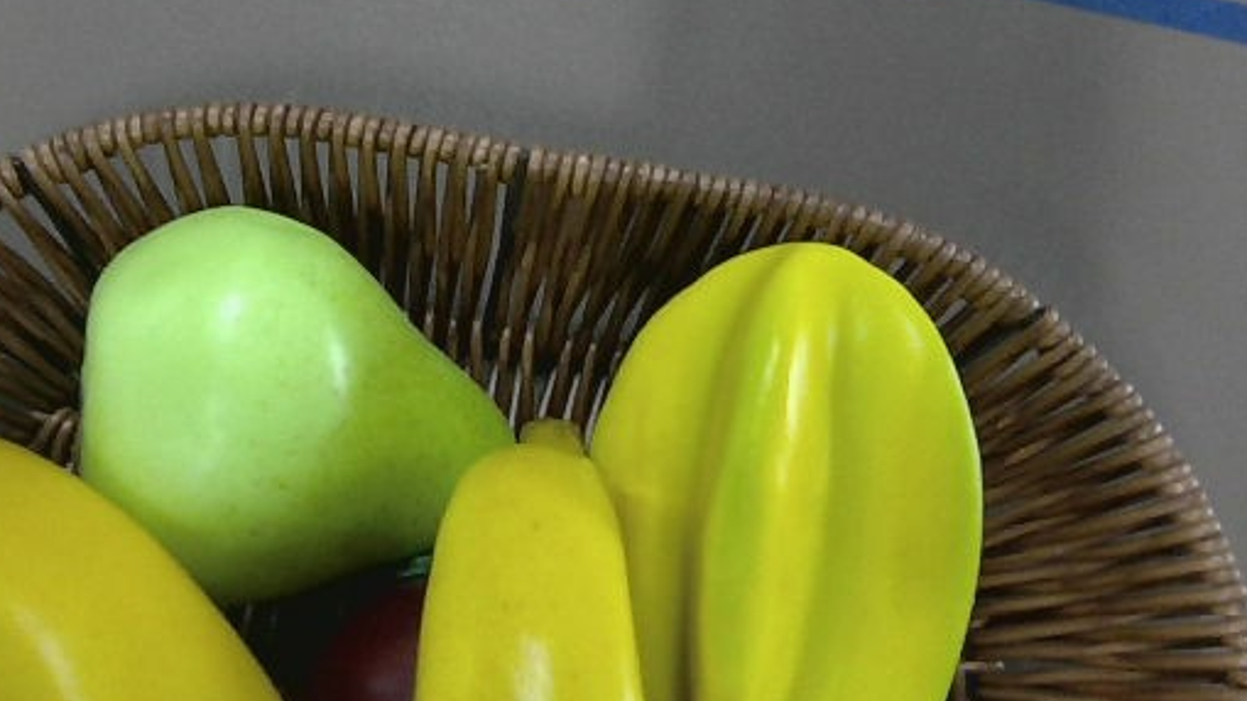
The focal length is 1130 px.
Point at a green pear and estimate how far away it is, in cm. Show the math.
Location: (270, 417)
Edges: (108, 267), (420, 551)
Size in pixels = √((420 - 108)² + (551 - 267)²) = 422 px
Actual size ≈ 7.9 cm
Distance from the camera = focal length × actual size / size in pixels = 1130 × 7.9 / 422 = 21.2 cm
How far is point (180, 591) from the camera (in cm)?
18.0
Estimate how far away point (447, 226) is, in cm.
24.1
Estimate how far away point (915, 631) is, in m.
0.19
